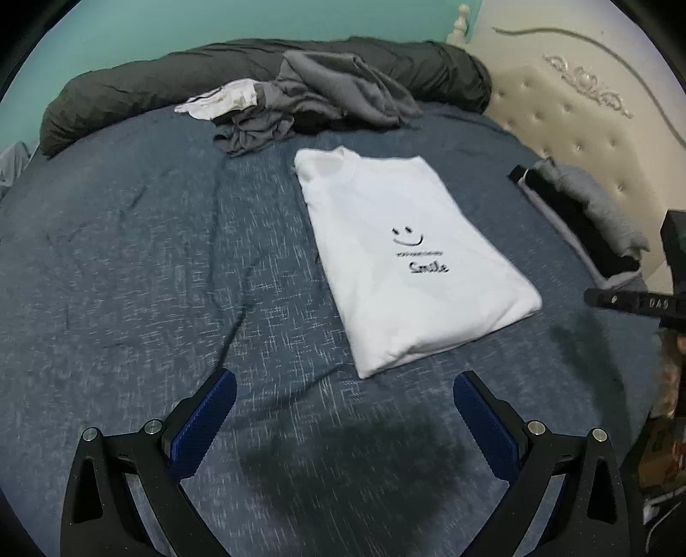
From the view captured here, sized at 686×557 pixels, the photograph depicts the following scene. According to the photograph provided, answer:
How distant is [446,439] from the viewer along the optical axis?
176 millimetres

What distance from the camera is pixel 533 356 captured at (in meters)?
0.22

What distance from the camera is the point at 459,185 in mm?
389

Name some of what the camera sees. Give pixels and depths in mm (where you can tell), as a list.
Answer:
- white shirt (398, 256): 246 mm
- rolled dark duvet (171, 82)
- cream headboard (579, 108)
- blue bedspread (127, 256): 218 mm

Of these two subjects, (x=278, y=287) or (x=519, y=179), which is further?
(x=519, y=179)

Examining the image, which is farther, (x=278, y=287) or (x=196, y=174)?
(x=196, y=174)

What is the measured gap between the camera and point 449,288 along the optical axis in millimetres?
231

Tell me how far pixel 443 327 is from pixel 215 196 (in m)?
0.29

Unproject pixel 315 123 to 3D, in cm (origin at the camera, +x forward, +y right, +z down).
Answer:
(42.4, -5.3, -31.8)

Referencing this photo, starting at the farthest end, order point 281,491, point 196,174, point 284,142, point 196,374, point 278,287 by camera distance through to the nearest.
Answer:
point 284,142
point 196,174
point 278,287
point 196,374
point 281,491

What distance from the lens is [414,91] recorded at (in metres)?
0.65

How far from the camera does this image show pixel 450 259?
0.26m

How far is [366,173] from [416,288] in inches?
7.16

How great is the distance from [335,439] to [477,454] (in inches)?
4.58

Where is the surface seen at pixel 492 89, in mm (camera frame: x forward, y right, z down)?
(595, 500, -688)

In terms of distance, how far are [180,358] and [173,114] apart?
0.62 metres

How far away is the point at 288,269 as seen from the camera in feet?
0.80

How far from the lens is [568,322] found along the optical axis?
0.25m
